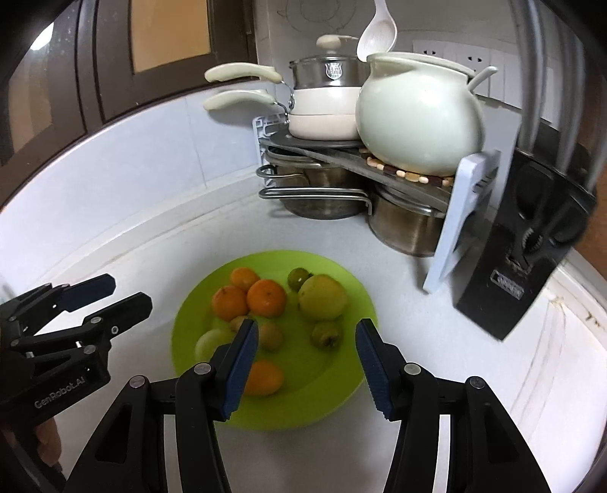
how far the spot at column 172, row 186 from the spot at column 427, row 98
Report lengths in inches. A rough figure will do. They're about 18in apart.
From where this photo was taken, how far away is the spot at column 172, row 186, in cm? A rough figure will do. Roughly 39cm.
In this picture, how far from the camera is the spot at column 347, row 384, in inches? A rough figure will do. Approximately 7in.
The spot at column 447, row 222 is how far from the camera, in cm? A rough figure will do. Roughly 18cm from the viewpoint.
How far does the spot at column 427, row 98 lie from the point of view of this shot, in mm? It's about 151mm away.
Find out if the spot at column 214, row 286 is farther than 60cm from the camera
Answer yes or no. no
